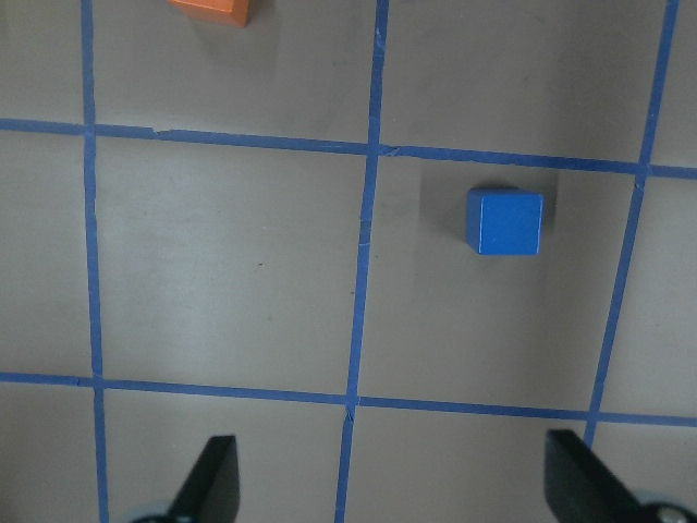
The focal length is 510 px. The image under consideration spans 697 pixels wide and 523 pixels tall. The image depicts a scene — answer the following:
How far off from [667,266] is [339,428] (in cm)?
34.4

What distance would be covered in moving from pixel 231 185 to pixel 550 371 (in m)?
0.346

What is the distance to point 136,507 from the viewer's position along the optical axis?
0.522 meters

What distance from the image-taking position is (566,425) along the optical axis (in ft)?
1.639

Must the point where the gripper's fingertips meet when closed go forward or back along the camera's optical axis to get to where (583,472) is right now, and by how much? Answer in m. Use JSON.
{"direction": "back", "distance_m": 0.040}

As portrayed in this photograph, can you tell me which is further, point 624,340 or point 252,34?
point 624,340

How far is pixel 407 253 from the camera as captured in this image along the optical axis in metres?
0.462

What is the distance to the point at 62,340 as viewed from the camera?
482mm

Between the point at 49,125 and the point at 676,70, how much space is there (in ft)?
1.769

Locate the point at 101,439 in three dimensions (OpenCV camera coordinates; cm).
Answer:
(-24.9, 17.8, 50.5)

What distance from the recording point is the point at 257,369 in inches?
19.20

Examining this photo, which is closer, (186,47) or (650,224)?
(186,47)

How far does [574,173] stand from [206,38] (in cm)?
33.6

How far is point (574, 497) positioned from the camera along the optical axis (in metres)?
0.126

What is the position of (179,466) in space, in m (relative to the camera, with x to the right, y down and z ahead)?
(-0.173, 0.207, 0.511)

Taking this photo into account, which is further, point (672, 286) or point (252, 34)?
point (672, 286)

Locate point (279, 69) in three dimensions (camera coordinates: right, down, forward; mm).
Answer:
(-60, -162, 427)

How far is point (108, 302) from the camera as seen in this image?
47.3 cm

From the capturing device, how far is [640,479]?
0.513 metres

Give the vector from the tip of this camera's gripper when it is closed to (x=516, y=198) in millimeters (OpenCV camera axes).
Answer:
(120, -107, 241)

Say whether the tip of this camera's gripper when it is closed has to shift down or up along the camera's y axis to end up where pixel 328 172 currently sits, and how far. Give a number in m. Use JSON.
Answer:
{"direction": "up", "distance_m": 0.136}

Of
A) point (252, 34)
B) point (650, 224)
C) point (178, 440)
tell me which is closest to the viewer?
point (252, 34)

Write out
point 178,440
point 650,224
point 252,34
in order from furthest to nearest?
point 178,440 > point 650,224 > point 252,34

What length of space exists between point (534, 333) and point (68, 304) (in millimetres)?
439

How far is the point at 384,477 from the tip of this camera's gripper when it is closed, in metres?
0.389

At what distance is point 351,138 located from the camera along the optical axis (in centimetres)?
43.9

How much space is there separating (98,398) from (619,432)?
51.4 centimetres
